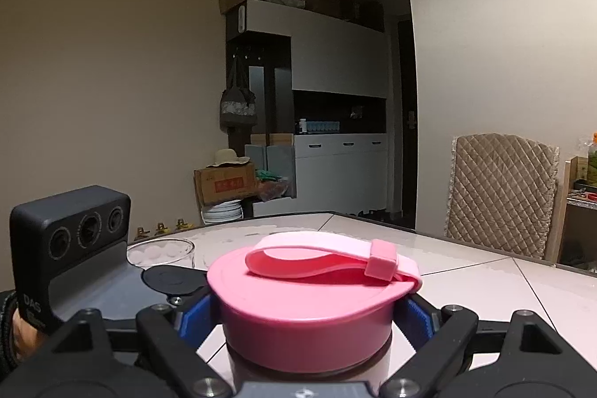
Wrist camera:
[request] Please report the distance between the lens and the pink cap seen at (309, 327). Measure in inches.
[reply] Somewhere near 4.1 in.
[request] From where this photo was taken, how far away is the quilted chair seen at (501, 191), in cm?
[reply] Estimated at 102.6 cm.
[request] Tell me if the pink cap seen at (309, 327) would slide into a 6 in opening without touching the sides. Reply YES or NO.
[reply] YES
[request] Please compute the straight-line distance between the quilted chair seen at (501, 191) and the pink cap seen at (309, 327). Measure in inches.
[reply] 45.8 in
